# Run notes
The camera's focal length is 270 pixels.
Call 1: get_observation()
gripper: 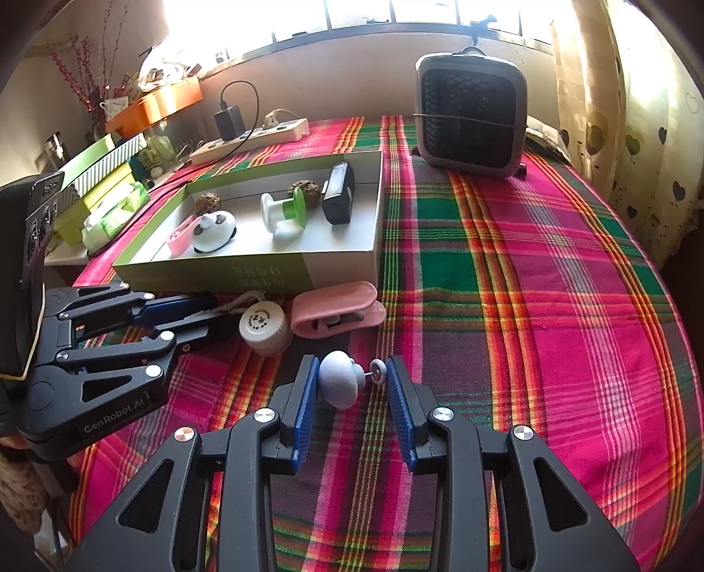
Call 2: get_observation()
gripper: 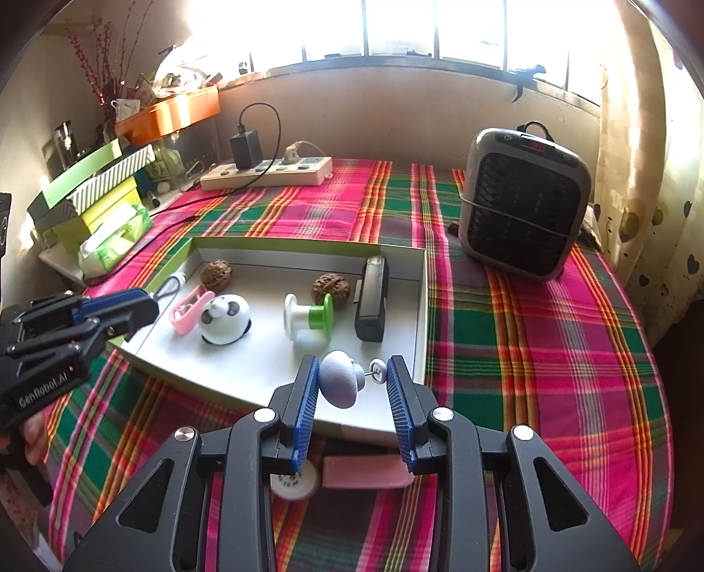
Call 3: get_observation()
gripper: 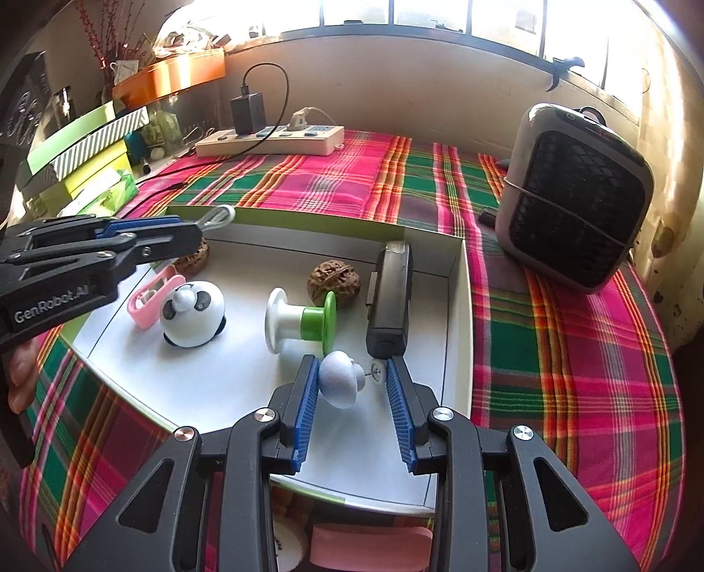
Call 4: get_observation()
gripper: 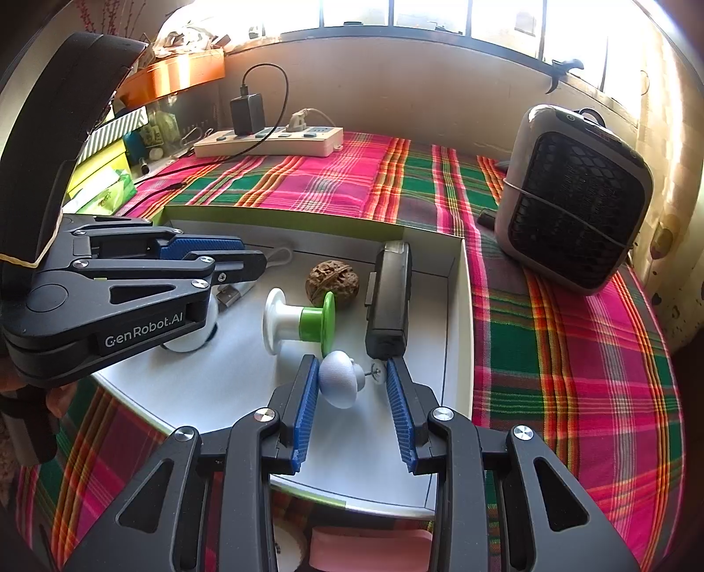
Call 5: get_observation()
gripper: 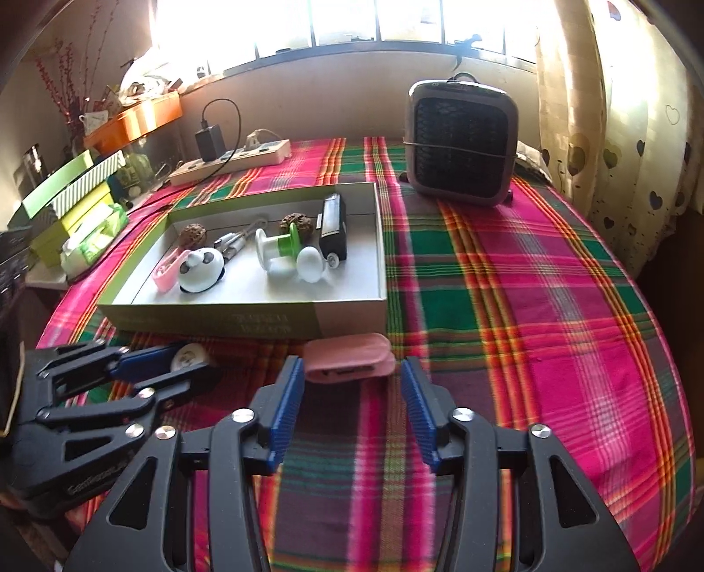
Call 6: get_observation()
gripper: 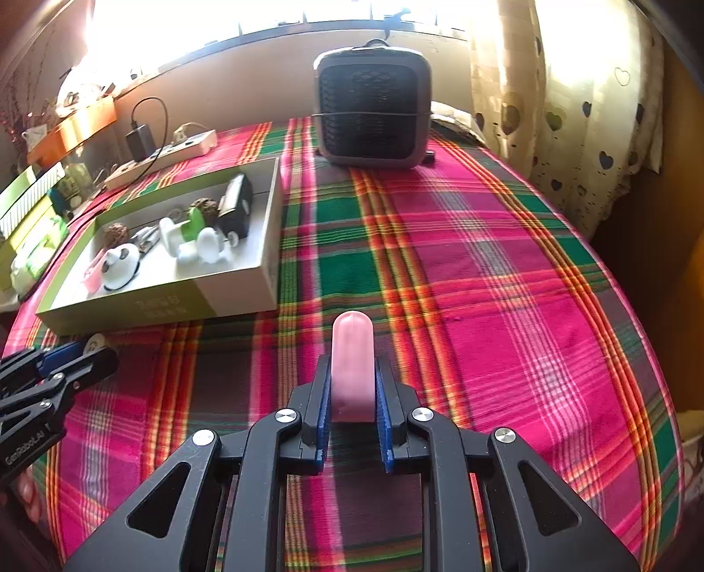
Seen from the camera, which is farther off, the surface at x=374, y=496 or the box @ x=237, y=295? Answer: box @ x=237, y=295
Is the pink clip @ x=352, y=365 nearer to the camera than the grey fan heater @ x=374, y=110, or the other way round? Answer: pink clip
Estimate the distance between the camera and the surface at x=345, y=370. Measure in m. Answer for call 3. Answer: 0.107
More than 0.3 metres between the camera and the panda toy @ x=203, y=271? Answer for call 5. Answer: Nope.
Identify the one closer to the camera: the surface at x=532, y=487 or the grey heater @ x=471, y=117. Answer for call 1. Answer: surface at x=532, y=487
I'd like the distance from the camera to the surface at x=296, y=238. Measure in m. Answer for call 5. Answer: 0.196
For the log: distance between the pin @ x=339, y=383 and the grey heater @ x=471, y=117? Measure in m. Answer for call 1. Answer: 0.255
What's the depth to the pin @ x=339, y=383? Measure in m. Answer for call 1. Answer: 0.105
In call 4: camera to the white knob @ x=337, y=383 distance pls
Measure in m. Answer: 0.105
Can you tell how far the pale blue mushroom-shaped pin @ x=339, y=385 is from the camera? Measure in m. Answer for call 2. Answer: 0.105
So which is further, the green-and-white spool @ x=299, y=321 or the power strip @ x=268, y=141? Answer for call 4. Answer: power strip
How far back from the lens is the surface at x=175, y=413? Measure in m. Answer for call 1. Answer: 0.126
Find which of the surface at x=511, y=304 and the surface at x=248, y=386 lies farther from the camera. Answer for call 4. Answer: surface at x=511, y=304
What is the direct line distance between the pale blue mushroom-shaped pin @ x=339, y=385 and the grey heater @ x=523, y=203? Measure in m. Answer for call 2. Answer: 0.203
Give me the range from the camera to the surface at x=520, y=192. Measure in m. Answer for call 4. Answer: 0.154
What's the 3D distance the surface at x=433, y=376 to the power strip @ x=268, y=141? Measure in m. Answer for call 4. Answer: 0.368
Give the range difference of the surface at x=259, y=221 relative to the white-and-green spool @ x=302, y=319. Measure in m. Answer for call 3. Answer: 0.055
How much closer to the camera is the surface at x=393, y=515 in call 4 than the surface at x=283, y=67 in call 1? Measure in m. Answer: 0.388
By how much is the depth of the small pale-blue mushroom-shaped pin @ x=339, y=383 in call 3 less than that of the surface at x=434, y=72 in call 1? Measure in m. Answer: 0.078
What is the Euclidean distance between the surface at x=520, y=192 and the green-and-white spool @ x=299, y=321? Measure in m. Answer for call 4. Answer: 0.170
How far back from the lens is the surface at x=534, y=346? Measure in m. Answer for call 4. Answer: 0.143
